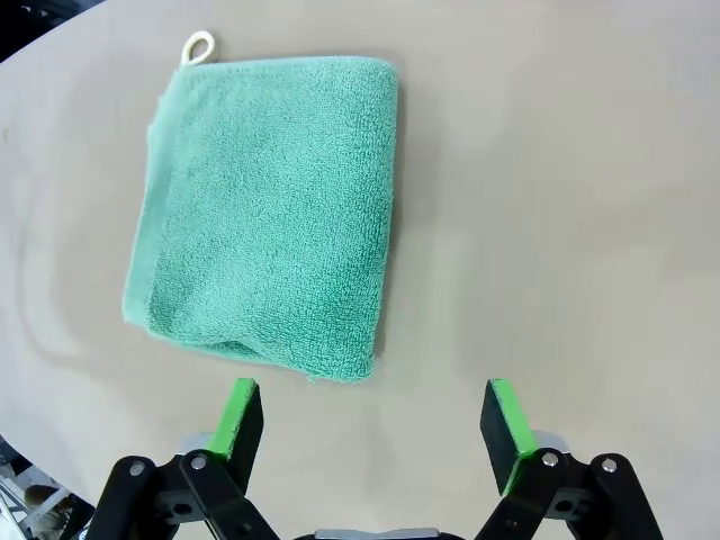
Prompt: What's the camera depth reading for the spot at pixel column 581, row 326? Reply in plain English.
Response: It's roughly 21cm from the lens.

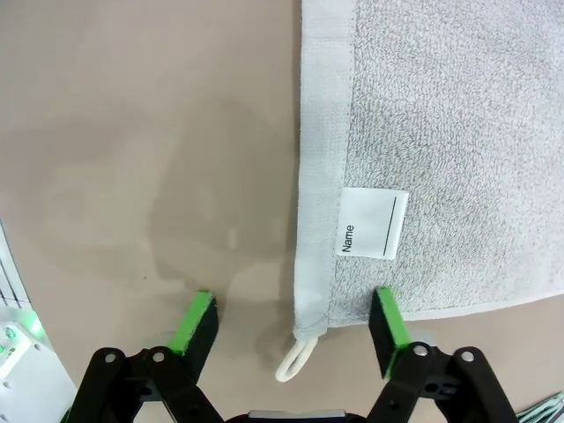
Prompt: What's the camera depth reading for the spot at pixel column 519, row 133? Reply in plain English.
Response: It's roughly 12cm from the lens.

